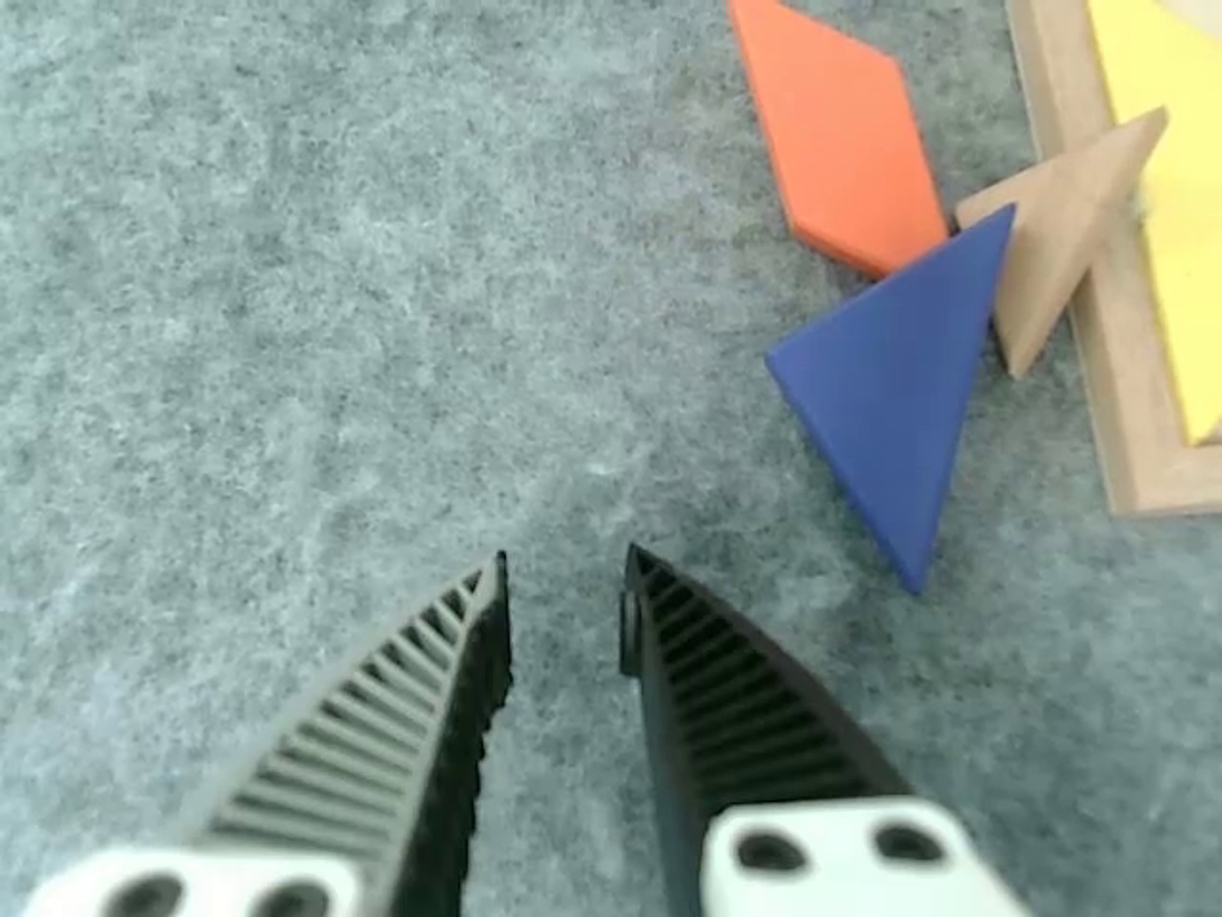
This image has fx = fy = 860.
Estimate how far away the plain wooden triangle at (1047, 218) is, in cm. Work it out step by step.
Actual span: about 2.1 cm
Edge pixels: (992, 186), (1098, 249)
Span in pixels = sqrt((1098 - 992)^2 + (249 - 186)^2) = 123 px
Depth = focal length * actual span / span in pixels = 860 * 2.1 / 123 = 14.7 cm
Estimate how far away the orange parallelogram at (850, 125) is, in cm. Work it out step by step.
Actual span: about 2.6 cm
Edge pixels: (770, 149), (911, 108)
Span in pixels = sqrt((911 - 770)^2 + (149 - 108)^2) = 147 px
Depth = focal length * actual span / span in pixels = 860 * 2.6 / 147 = 15.2 cm
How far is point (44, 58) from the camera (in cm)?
17.7
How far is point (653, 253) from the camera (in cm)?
16.4
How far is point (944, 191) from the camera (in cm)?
16.5
